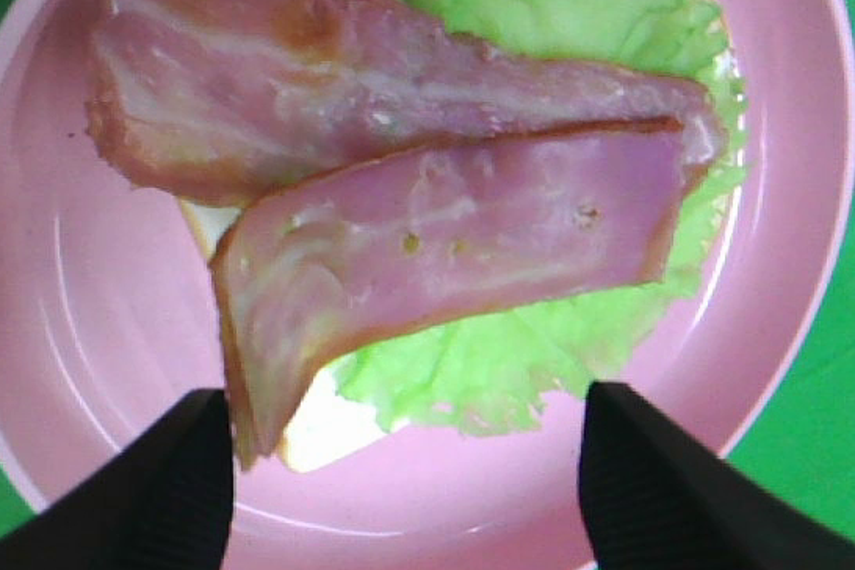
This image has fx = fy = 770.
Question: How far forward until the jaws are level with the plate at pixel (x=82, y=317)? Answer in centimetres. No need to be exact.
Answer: ~5 centimetres

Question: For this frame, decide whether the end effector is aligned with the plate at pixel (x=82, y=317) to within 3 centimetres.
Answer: no

